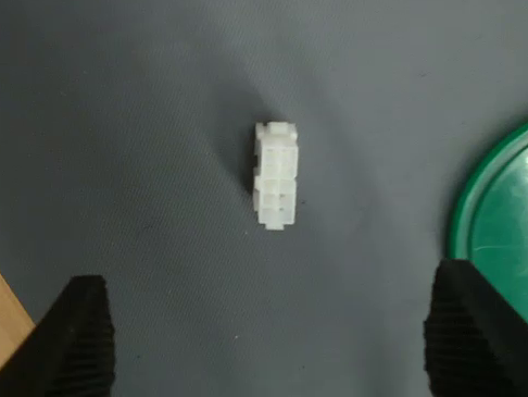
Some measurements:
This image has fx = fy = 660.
Prompt: What's the minimum gripper opening that fits around the terminal near (278, 176)?
Response: I'd put it at 12 mm.

Prompt: Along the viewing direction, how far away is the terminal near (278, 176)?
Response: I'd estimate 175 mm.

Prompt: Longest side of the terminal near (278, 176) — how long?
Response: About 29 mm.

